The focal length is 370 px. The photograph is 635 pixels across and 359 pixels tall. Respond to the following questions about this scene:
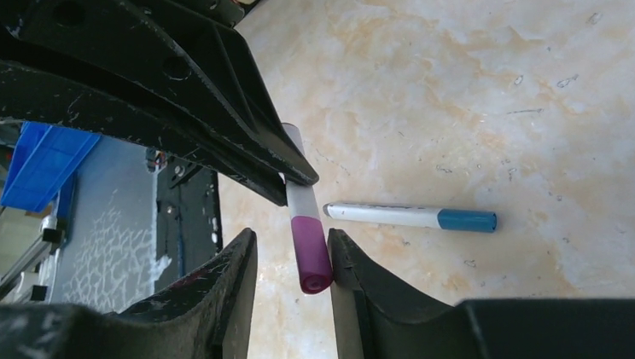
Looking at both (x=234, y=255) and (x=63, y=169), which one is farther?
(x=63, y=169)

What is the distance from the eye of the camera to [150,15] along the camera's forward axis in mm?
119

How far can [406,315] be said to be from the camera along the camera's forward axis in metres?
0.064

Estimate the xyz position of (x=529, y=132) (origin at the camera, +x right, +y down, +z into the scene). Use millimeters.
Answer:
(122, -27, 216)

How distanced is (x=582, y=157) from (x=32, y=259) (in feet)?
3.111

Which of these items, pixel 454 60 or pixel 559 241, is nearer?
pixel 559 241

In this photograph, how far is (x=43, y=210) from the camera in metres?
0.848

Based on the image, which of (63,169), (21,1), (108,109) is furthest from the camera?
(63,169)

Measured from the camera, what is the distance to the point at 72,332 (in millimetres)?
32

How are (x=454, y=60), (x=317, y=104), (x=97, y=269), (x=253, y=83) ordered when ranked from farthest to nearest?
1. (x=97, y=269)
2. (x=317, y=104)
3. (x=454, y=60)
4. (x=253, y=83)

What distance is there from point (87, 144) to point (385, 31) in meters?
0.681

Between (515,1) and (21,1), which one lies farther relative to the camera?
(515,1)

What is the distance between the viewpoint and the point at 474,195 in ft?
0.738

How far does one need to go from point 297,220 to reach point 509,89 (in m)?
0.168

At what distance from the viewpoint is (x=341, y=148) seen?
0.306m

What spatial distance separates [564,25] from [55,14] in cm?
25.3

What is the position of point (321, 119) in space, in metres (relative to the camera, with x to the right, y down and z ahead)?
(0.003, -0.054, 0.333)

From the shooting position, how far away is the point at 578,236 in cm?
18.6

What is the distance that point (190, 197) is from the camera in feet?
1.431

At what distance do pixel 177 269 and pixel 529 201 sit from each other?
1.139ft

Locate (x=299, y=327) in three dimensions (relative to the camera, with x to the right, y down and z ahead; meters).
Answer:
(-0.014, 0.113, 0.280)

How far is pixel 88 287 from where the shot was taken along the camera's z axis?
553mm

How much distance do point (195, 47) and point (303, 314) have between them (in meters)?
0.209
